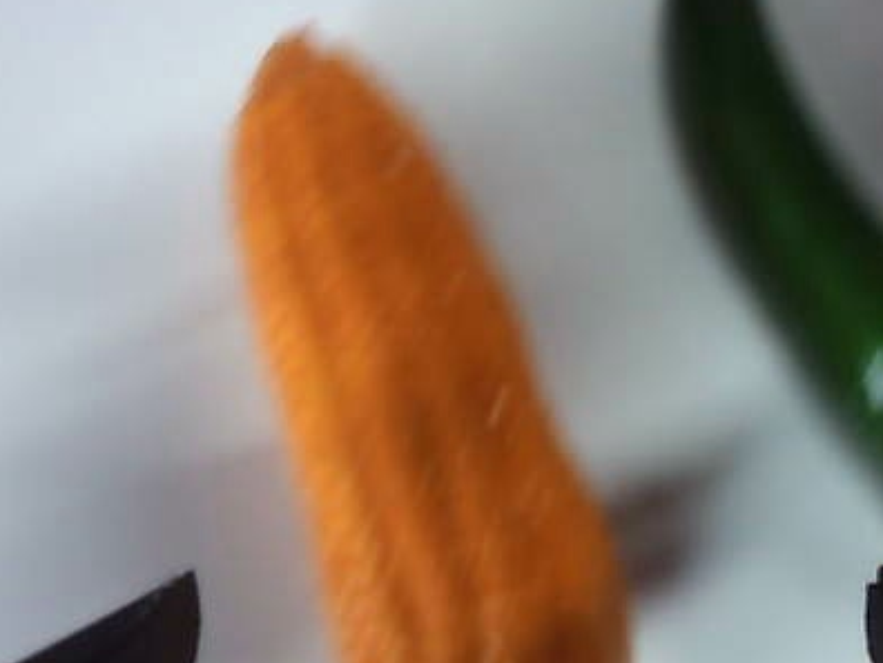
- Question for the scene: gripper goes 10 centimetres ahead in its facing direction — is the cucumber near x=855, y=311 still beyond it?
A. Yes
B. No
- B
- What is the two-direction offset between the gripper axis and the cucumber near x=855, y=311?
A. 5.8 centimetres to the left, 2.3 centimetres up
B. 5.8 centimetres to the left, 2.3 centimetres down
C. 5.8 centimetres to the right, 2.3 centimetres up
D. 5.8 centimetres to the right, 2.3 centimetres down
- C
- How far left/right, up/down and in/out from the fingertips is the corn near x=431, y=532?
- 1.6 centimetres to the left, 0.0 centimetres up, 2.0 centimetres forward
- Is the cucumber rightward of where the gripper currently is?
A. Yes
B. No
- A
